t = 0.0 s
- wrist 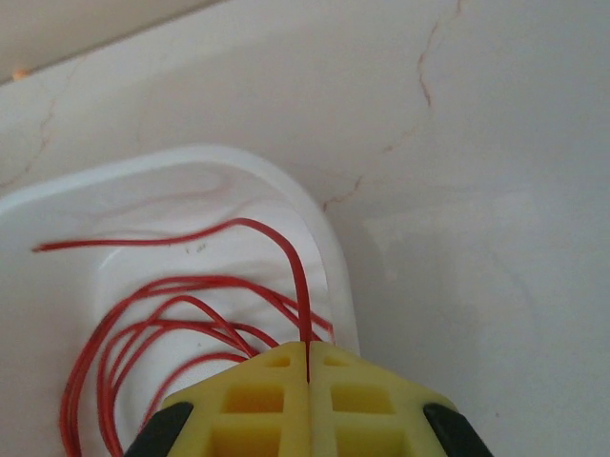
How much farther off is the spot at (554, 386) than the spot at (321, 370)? 6.6 cm
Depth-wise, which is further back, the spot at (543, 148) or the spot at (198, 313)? the spot at (198, 313)
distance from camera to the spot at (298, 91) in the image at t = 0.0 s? 17.9 cm
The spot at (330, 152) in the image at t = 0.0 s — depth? 17.2 cm
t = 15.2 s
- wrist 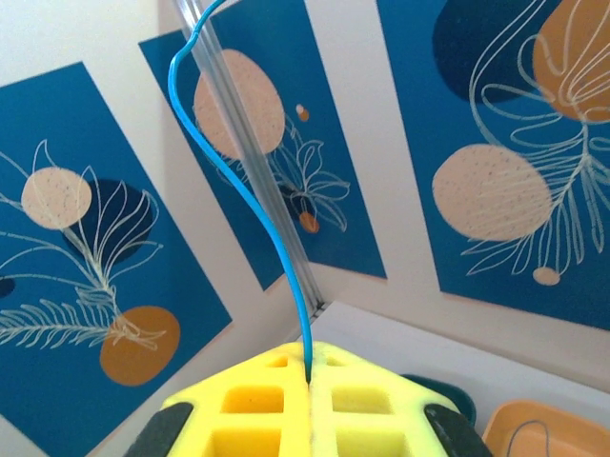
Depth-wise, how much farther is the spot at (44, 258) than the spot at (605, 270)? 10.9 cm
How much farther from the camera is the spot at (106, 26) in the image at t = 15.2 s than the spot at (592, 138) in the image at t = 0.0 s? 50.8 cm
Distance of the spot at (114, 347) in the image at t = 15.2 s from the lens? 71.5 cm
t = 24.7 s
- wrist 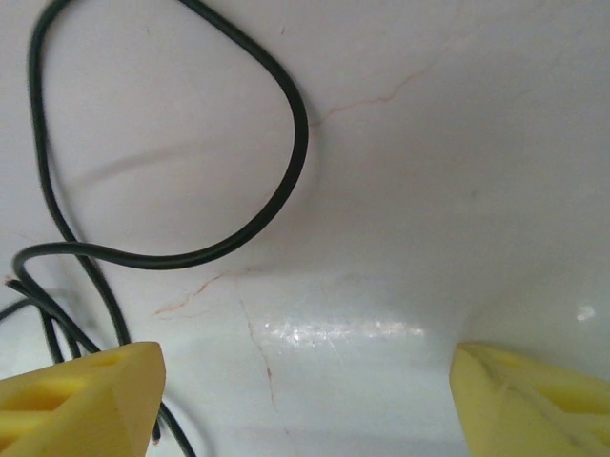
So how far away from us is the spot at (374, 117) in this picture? 8.7 cm
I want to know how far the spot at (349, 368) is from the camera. 10.9 cm
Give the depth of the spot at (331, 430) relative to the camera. 11.8 cm
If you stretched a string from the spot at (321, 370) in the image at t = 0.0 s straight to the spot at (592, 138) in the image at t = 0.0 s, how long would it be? 14.3 cm
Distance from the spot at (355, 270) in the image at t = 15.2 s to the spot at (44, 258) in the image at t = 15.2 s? 62.7 cm
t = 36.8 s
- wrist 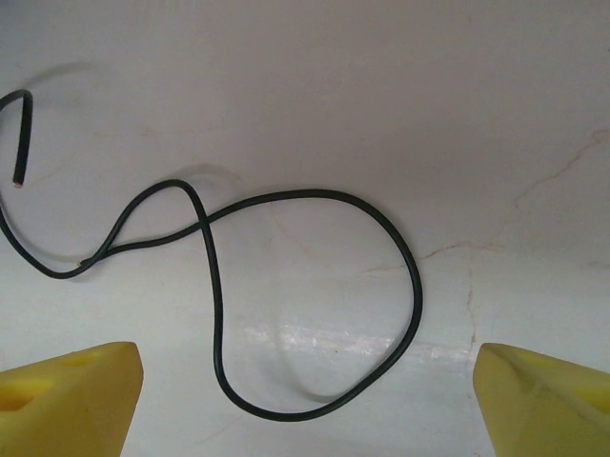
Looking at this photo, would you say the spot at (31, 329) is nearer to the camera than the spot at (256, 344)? no
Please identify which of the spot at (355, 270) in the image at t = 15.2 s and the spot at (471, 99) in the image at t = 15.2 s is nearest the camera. the spot at (471, 99) in the image at t = 15.2 s
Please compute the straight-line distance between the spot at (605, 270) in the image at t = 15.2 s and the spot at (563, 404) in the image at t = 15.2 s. 25.5 cm
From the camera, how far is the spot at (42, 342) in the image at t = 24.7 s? 15.7 cm
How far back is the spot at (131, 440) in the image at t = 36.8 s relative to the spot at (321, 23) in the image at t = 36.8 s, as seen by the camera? 7.2 cm
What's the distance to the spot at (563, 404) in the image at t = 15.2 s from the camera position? 61.5 cm
